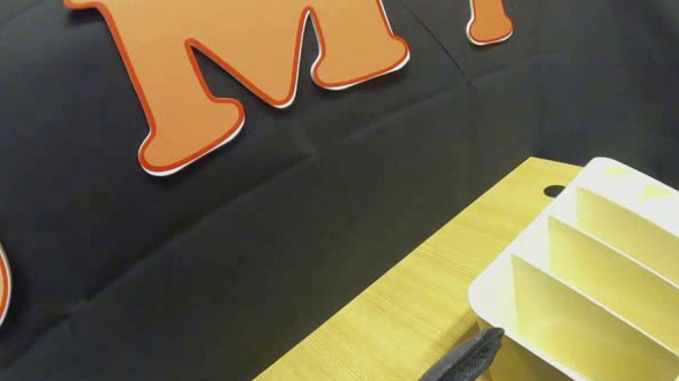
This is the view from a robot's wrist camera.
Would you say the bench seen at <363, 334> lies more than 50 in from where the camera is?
nope
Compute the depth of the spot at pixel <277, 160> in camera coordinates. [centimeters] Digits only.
44.8
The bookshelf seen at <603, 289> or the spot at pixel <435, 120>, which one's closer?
bookshelf seen at <603, 289>
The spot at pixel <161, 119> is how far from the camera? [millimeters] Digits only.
344
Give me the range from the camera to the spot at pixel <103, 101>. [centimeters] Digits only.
30.0
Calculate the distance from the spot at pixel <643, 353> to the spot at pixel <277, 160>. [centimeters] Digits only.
48.8
